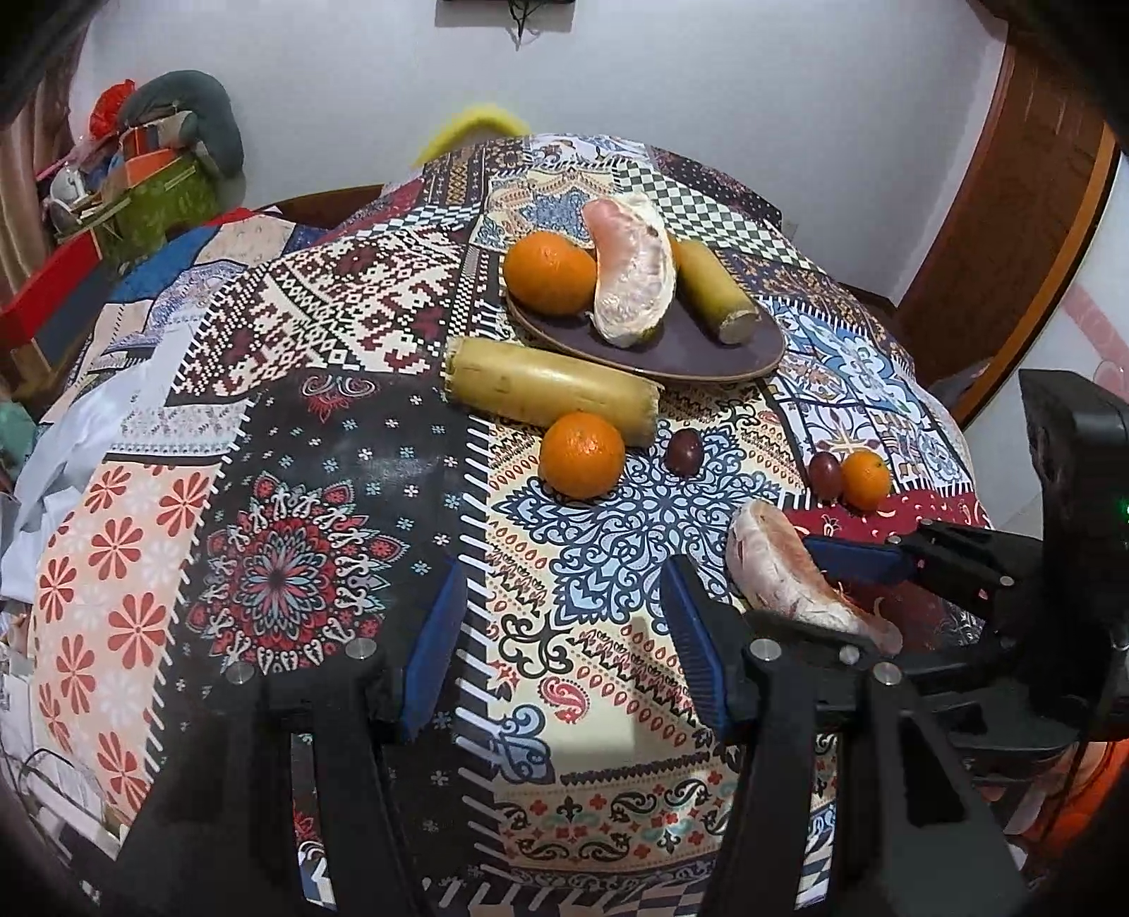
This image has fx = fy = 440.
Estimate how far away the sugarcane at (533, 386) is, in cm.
20.6
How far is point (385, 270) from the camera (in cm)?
27.4
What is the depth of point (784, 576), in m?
0.15
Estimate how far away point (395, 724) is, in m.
0.06
